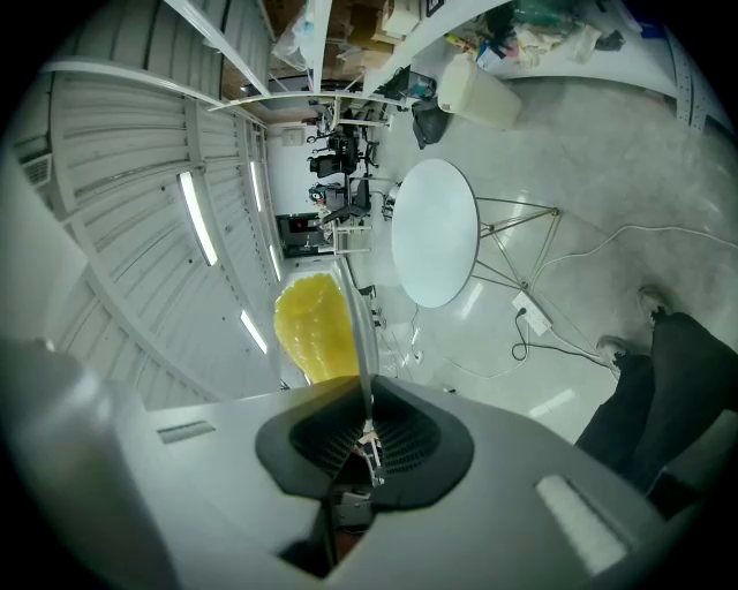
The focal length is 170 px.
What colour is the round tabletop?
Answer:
White
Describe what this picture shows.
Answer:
A sideways fisheye view of a workshop-like room, with a shiny yellow object near the gripper, a round white table, shelving, office chairs and the legs of a person in dark trousers.
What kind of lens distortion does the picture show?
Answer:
Strong fisheye distortion
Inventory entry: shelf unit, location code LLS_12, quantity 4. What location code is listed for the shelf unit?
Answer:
LLS_12
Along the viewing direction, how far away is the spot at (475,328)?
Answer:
1.09 m.
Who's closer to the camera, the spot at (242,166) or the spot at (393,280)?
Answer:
The spot at (393,280).
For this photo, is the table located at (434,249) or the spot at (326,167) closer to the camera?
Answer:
The table located at (434,249).
